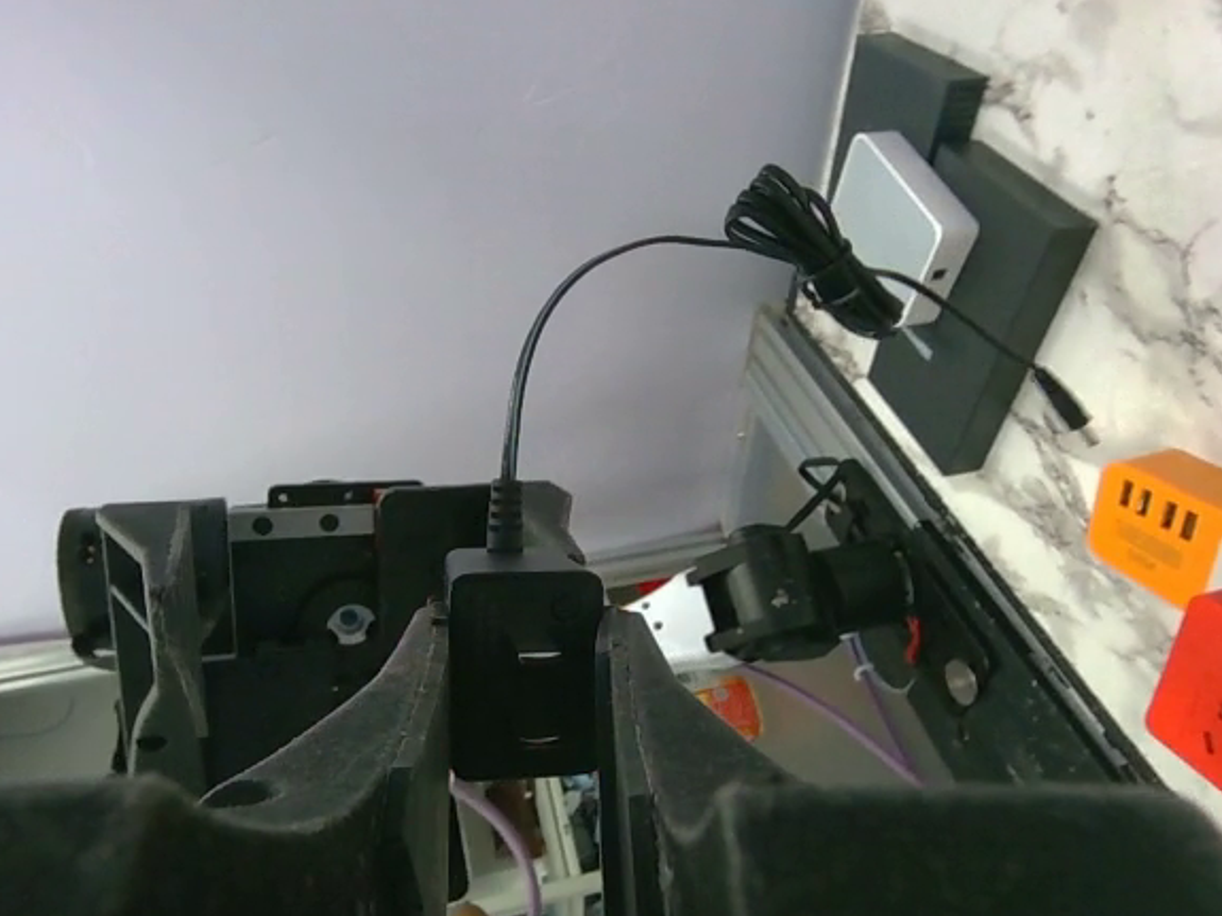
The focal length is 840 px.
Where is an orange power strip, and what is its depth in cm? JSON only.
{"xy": [1174, 521], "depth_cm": 33.9}
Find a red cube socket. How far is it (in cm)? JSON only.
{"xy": [1201, 713], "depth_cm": 27.1}
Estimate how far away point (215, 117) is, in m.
0.55
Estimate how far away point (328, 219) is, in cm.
61.5
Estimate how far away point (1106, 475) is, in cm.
37.0
